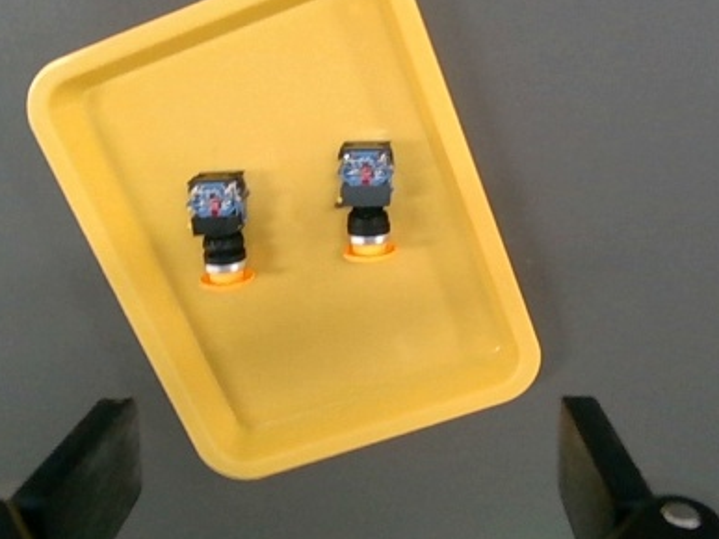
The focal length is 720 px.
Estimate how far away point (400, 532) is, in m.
0.583
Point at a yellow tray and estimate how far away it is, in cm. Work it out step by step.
Location: (326, 357)
Edge pixels: (201, 3), (362, 445)
Size in pixels = sqrt((362 - 201)^2 + (445 - 3)^2) = 470 px
Actual size: about 33.2 cm
Distance = focal length * actual size / size in pixels = 720 * 33.2 / 470 = 50.9 cm
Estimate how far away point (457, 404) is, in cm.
51.9
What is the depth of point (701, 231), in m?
0.509
